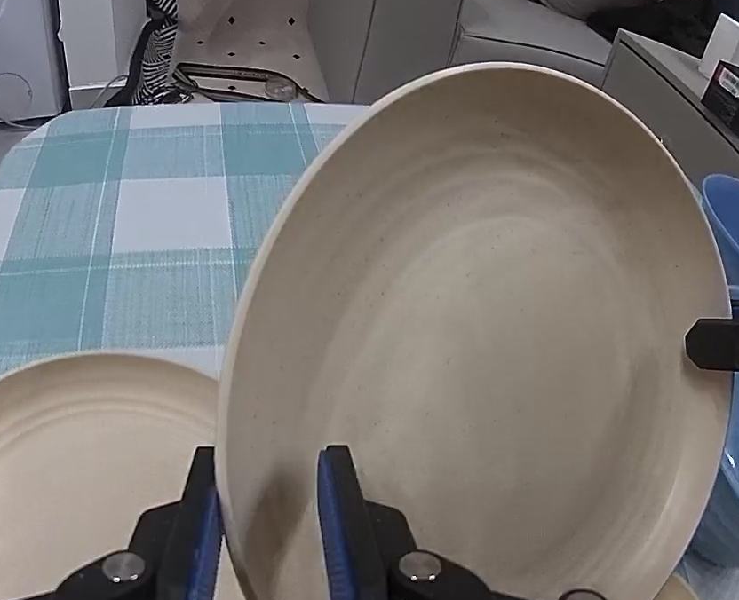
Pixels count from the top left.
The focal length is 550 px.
more remote of the cream plate at pixel [474, 371] and the surface at [618, 251]: The surface at [618, 251]
estimated depth of the surface at [179, 269]: 31 centimetres
distant one of the surface at [119, 50], the surface at [484, 486]: The surface at [119, 50]
estimated depth of the surface at [475, 248]: 16 centimetres
real distance the cream plate at pixel [474, 371] to the surface at [618, 251]: 8 centimetres
